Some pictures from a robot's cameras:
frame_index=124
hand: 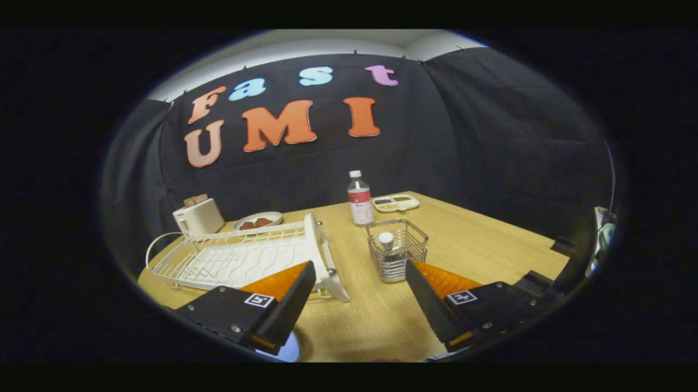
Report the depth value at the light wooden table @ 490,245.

27.8 centimeters.

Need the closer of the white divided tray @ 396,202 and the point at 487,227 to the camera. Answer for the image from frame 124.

The point at 487,227.

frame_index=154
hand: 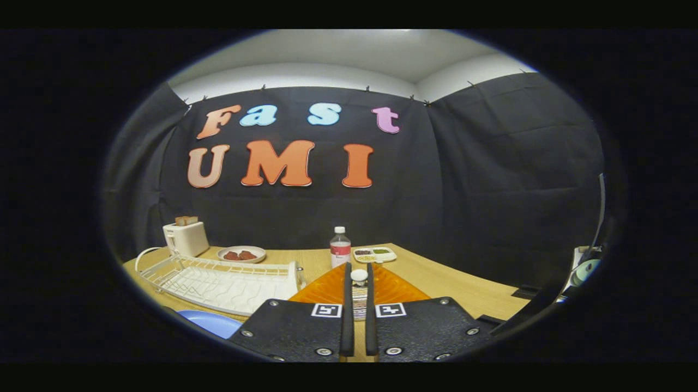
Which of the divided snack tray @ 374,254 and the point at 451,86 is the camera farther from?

The point at 451,86.

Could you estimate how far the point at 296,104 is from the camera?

75.3 centimeters.

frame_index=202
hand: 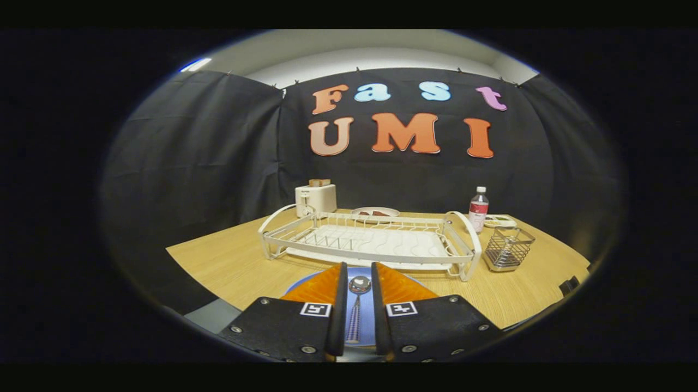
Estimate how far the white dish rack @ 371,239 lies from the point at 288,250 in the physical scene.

21.9 centimeters.

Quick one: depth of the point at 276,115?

95.8 centimeters.

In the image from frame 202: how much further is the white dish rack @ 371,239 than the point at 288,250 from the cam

7.0 centimeters.

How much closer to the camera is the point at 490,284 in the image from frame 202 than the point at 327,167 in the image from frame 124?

51.2 centimeters.

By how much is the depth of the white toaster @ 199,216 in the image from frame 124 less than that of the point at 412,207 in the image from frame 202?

37.5 centimeters.

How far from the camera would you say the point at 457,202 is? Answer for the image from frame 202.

74.8 centimeters.

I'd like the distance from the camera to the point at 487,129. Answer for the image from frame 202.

62.5 centimeters.

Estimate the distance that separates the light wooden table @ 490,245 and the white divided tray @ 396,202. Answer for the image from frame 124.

37.6 centimeters.

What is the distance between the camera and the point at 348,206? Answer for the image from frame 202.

92.6 centimeters.

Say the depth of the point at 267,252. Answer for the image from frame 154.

68.8 centimeters.

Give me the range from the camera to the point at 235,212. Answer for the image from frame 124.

70.2 centimeters.

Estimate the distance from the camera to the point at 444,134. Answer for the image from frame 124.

79.9 centimeters.

